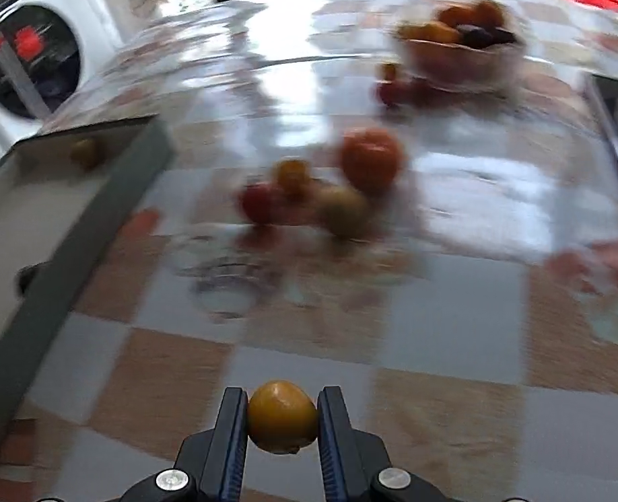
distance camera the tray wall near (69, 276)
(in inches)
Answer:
8.6 inches
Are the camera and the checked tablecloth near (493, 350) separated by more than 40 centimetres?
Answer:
No
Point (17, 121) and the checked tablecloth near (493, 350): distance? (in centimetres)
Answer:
160.0 centimetres
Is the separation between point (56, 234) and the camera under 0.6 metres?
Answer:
Yes
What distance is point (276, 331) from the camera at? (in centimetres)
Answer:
18.7 centimetres
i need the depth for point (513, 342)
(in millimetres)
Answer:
162 millimetres
